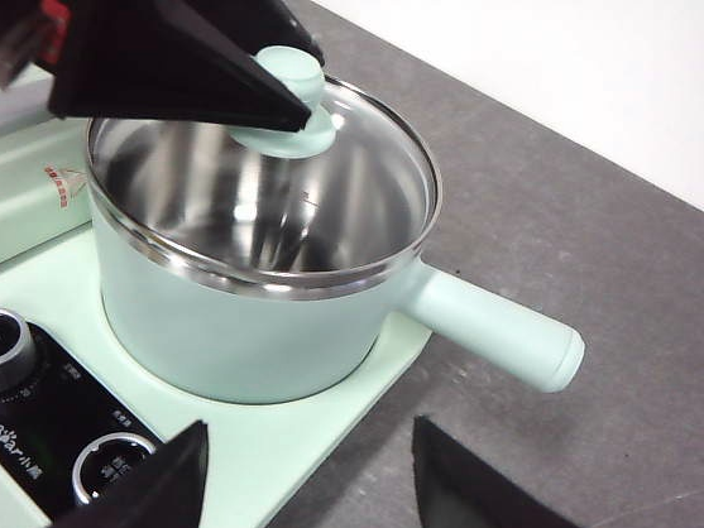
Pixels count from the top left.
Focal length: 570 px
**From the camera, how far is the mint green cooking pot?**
208 mm

